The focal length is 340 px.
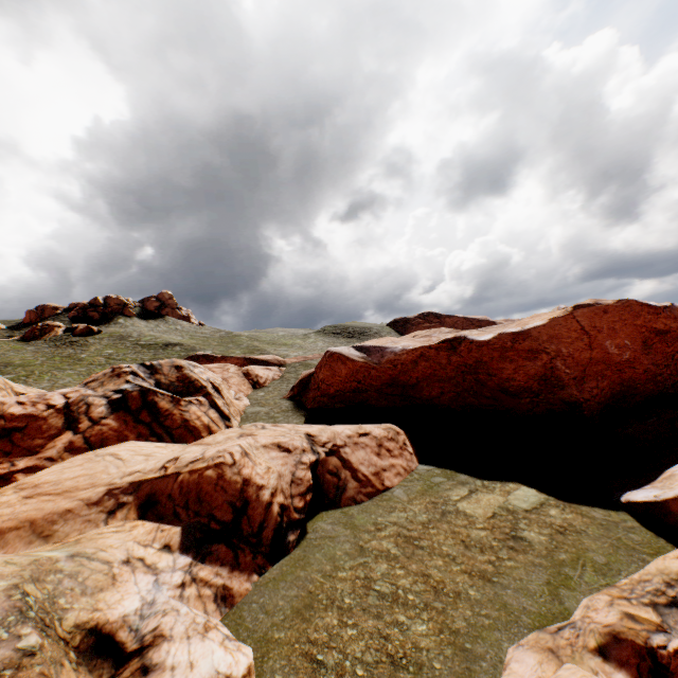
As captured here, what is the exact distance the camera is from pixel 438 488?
59.3ft

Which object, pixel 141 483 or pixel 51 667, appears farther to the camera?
pixel 141 483

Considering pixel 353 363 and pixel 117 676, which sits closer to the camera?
pixel 117 676

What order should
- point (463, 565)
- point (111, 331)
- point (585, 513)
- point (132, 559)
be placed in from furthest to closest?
point (111, 331) > point (585, 513) > point (463, 565) > point (132, 559)

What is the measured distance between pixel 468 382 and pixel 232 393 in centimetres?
2247

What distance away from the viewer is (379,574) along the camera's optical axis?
12398 mm

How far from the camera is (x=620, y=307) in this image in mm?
25281

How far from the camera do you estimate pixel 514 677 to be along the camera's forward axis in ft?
28.3

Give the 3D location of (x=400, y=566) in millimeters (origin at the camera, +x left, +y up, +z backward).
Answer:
(-2347, -8604, -12836)

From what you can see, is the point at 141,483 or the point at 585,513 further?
the point at 585,513

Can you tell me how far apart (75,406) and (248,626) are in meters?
17.2

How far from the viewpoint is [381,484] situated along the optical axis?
18.2m

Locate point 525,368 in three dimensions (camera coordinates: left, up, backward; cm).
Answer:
(-1386, -216, -2512)

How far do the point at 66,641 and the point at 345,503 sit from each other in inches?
451

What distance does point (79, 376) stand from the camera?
39844 millimetres

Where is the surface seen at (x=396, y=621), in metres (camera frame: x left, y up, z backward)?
(-1.81, -8.83, -10.60)

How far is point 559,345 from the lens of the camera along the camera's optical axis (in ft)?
80.5

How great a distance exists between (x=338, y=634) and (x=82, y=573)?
290 inches

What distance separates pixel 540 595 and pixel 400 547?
4.92 meters

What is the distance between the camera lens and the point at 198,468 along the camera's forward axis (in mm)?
13859

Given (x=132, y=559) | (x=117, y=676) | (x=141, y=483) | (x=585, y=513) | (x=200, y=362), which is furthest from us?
(x=200, y=362)

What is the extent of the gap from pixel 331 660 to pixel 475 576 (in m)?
5.97

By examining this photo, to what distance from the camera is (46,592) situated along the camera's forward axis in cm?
783
